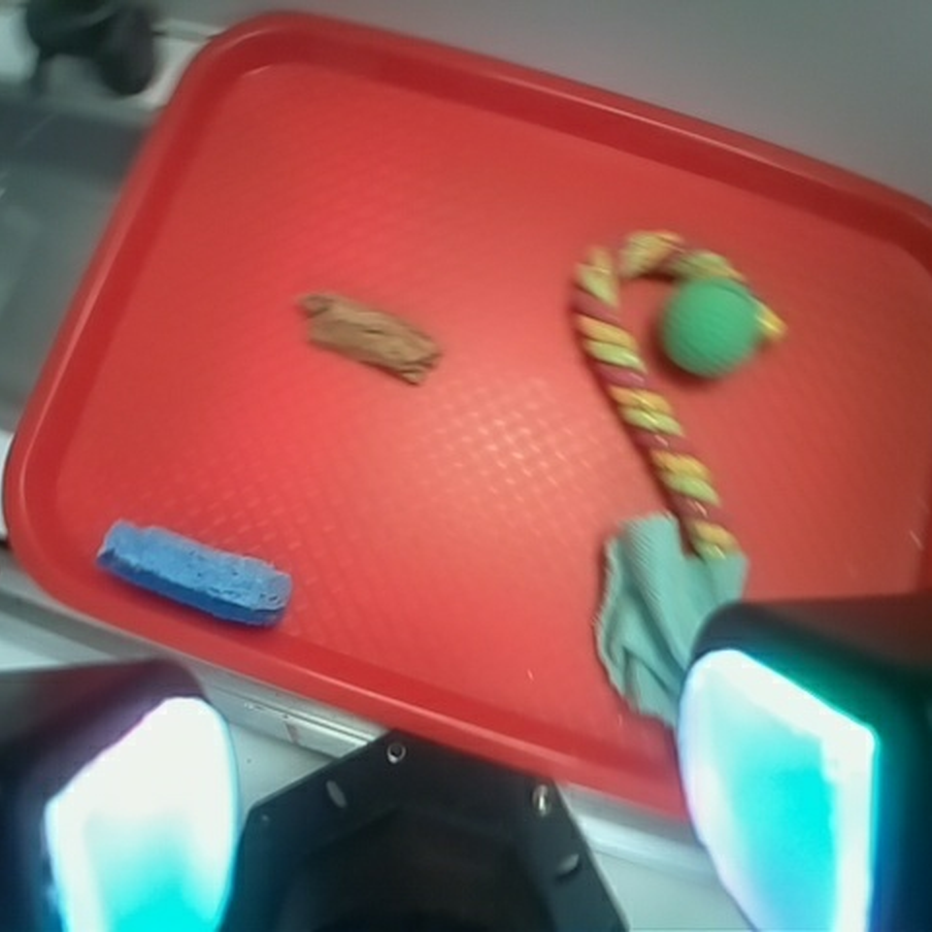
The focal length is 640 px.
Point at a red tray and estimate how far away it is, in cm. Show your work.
Position in the image: (408, 175)
Endpoints: (416, 731), (626, 99)
Size in the image = √((626 − 416)² + (731 − 99)²) = 666 px
Actual size ≈ 29.5 cm
Distance from the camera = focal length × actual size ÷ size in the image = 640 × 29.5 ÷ 666 = 28.3 cm
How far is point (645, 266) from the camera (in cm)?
28.7
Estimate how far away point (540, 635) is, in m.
0.265
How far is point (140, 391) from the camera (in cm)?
27.8
